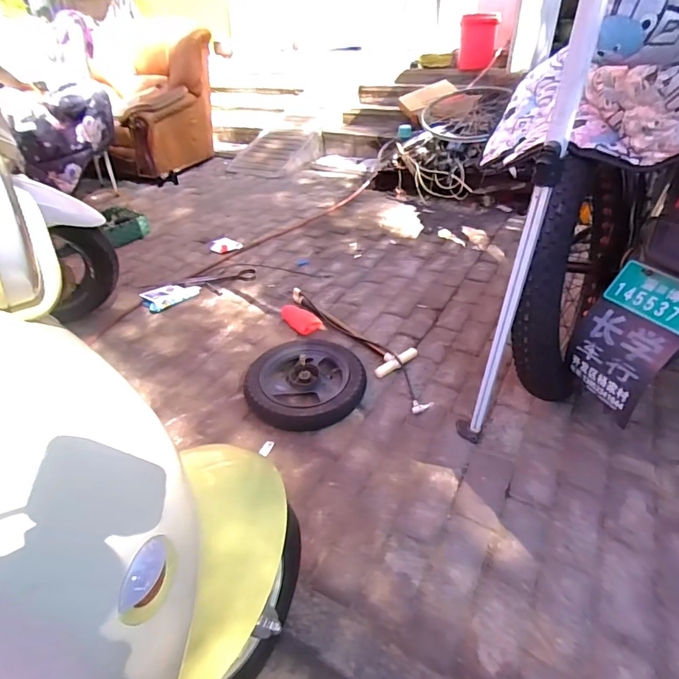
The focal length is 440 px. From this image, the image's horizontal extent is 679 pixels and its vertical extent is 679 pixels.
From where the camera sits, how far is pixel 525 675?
2.477 ft

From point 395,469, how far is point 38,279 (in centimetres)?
93.2

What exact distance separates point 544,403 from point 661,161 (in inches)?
27.34

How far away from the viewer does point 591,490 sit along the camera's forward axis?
1.04m

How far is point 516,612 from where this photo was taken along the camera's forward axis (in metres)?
0.84

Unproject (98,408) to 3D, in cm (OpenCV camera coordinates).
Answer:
(-20.2, 5.8, 36.6)

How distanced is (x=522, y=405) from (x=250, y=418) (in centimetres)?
79.3

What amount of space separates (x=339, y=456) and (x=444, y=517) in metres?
0.30

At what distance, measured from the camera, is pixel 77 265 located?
1635mm

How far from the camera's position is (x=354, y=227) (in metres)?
2.45

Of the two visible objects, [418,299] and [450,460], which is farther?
[418,299]

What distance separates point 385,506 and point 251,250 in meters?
1.70

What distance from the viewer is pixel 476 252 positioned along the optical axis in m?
2.14

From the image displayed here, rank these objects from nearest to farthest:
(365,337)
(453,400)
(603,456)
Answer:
(603,456), (453,400), (365,337)

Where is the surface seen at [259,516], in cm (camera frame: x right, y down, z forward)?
(-10.9, 24.2, 59.6)

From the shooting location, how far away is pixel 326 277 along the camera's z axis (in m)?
2.00

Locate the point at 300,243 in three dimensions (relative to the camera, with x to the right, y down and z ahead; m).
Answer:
(-0.207, -0.506, 2.302)

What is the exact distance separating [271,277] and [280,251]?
0.28m

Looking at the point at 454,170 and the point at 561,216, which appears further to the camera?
the point at 454,170

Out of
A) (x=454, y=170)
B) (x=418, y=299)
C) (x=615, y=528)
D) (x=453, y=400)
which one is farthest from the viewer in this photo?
(x=454, y=170)

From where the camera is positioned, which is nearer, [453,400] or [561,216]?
[561,216]

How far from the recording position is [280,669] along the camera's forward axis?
2.527ft

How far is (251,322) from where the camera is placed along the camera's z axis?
1.71 metres
